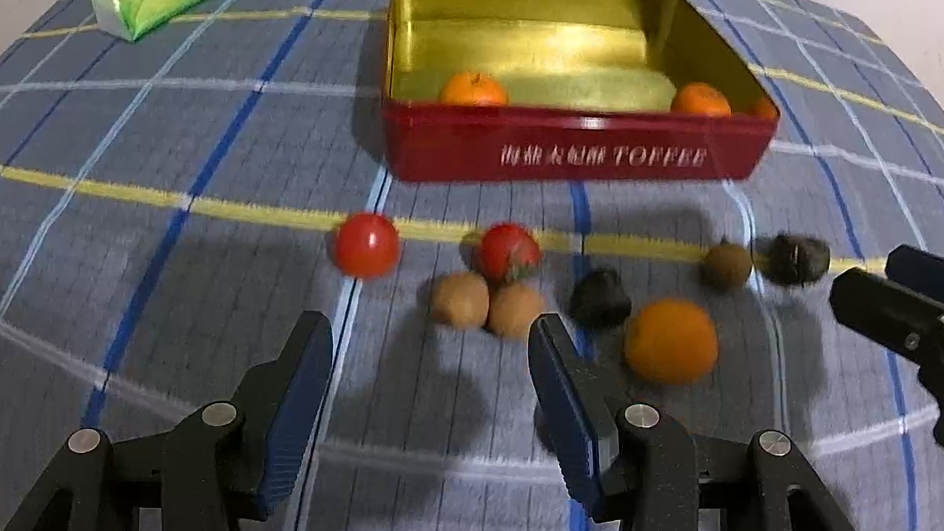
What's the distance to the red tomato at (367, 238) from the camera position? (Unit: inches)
7.7 inches.

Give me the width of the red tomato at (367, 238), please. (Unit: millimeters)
28 millimeters.

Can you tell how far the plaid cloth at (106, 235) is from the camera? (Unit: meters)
0.225 meters.

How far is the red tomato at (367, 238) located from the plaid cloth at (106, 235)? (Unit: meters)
0.161 meters.

